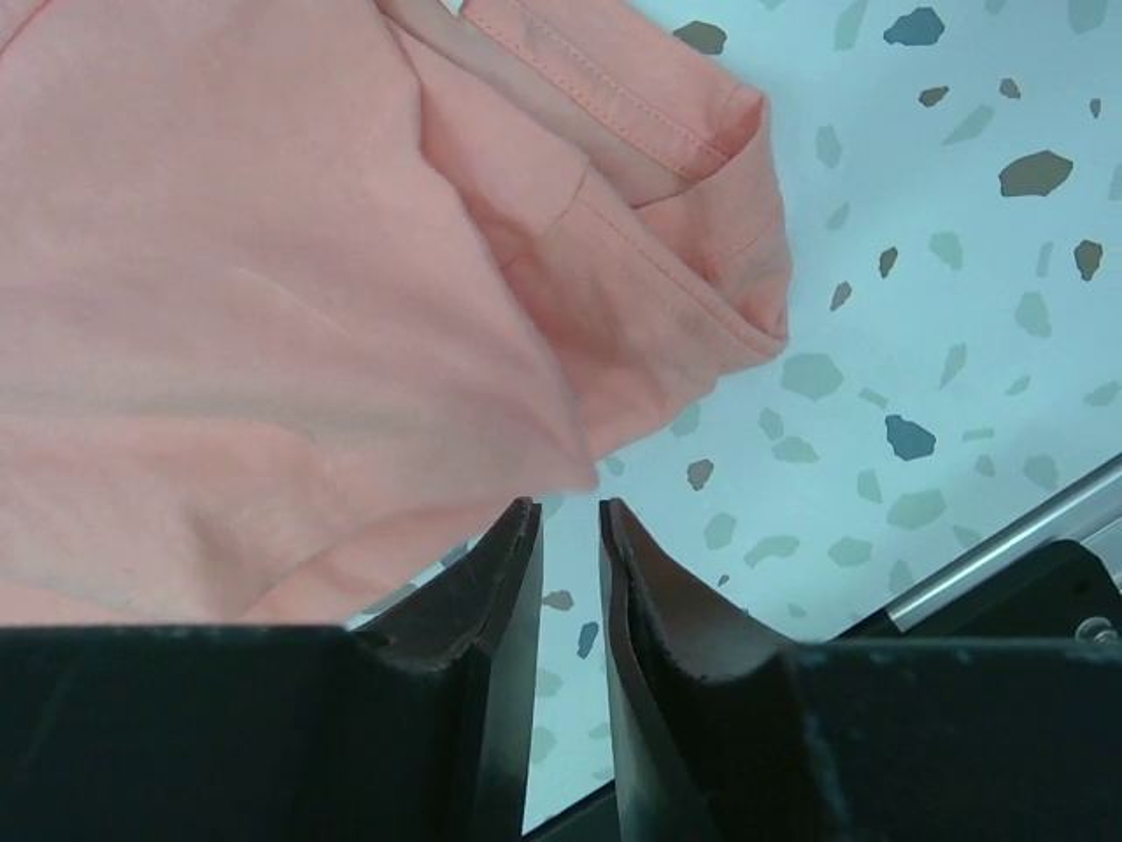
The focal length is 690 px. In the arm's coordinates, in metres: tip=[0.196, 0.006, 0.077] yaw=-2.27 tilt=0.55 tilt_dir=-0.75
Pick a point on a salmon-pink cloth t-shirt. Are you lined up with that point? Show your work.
Salmon-pink cloth t-shirt: at (356, 267)
Going straight down, the gripper lands at: (564, 429)
Gap right in the picture ≈ -0.057 m
Gap up in the picture ≈ 0.048 m
Picture right, in the arm's axes = (cos(yaw), sin(yaw)) = (cos(-2.27), sin(-2.27)) = (-0.644, -0.765)
Picture up, in the arm's axes = (-sin(yaw), cos(yaw)) = (0.765, -0.644)
Move = gap right · picture right + gap up · picture up = -0.057 · (-0.644, -0.765) + 0.048 · (0.765, -0.644) = (0.073, 0.013) m
Goal = tip + move = (0.196, 0.006) + (0.073, 0.013) = (0.269, 0.019) m
Distance to move = √(0.073² + 0.013²) = 0.074 m
Lined up (within 0.02 m)? 0.074 ≥ 0.02, so no
